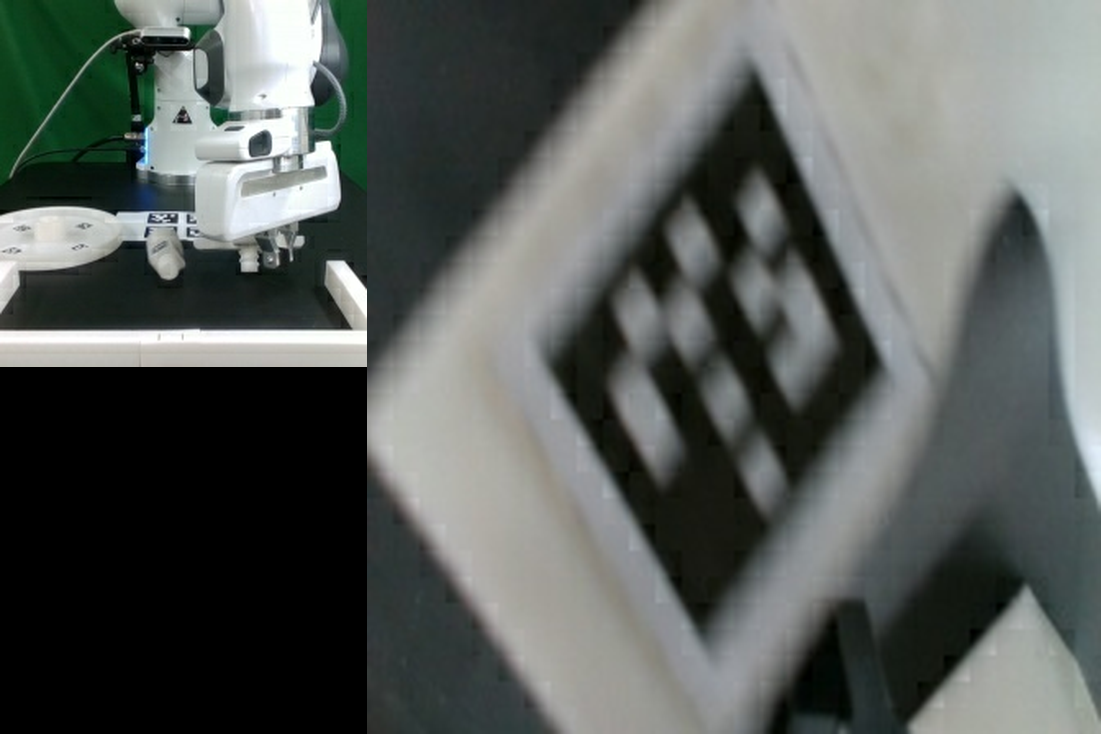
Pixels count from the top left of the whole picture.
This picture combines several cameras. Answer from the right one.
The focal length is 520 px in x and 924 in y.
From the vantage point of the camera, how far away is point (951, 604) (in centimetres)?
12.4

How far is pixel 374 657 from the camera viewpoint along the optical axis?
0.135 meters

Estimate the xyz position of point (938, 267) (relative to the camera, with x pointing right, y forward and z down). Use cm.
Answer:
(3.8, 10.0, -1.0)

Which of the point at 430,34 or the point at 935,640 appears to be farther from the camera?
the point at 935,640

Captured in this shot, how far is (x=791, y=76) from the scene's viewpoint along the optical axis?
0.090m

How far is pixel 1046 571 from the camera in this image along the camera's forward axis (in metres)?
0.120

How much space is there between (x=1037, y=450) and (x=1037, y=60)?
0.156ft

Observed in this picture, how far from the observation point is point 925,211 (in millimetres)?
97

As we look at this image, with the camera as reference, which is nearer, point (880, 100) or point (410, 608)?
point (880, 100)

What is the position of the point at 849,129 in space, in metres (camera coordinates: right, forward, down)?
(0.020, 0.092, -0.023)

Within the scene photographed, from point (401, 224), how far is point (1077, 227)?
5.15 inches

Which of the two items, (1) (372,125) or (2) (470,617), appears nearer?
(1) (372,125)

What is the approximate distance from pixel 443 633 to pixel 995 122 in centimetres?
14.2

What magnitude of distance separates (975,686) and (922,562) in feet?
0.073

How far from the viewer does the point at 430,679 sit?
13.7cm

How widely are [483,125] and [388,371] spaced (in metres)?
0.041

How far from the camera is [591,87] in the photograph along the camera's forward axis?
0.309 ft

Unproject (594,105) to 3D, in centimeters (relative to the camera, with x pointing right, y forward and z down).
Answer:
(-2.6, 9.2, -2.6)

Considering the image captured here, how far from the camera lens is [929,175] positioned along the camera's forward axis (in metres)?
0.095

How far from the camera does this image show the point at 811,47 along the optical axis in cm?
8.9
